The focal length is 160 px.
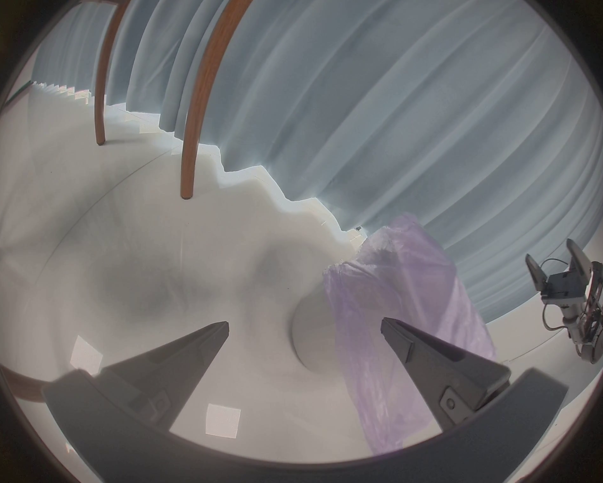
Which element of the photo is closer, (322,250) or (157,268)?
(157,268)

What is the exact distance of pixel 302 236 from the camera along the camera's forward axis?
0.444 meters

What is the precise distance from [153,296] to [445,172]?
2.377 feet

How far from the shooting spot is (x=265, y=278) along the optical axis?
1.040ft

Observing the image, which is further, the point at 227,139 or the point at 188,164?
the point at 227,139

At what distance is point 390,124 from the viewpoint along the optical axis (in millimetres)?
332

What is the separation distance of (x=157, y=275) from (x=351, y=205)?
1.638ft

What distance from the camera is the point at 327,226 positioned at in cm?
53.3

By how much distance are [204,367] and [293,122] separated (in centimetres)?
49.3

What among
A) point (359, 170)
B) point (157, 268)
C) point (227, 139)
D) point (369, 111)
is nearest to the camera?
point (157, 268)

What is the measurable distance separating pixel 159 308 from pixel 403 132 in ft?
2.014

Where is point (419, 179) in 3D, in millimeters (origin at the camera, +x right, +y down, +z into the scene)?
(361, -191, 419)

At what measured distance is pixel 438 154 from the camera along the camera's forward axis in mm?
332

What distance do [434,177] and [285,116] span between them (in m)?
0.458

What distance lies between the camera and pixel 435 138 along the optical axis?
0.281m

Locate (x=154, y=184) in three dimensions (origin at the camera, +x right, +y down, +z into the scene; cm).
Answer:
(-32.2, -12.4, 27.5)

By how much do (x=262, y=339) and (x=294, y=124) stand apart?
49.4 cm

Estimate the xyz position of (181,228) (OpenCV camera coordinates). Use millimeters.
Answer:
(-229, -24, 272)

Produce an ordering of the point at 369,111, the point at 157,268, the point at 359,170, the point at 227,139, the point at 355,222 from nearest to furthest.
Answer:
1. the point at 157,268
2. the point at 369,111
3. the point at 227,139
4. the point at 359,170
5. the point at 355,222

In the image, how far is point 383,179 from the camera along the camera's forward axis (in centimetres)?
39.8

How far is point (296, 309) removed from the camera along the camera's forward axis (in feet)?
1.032

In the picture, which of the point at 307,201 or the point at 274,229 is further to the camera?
the point at 307,201

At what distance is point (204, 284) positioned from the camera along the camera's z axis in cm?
24.7
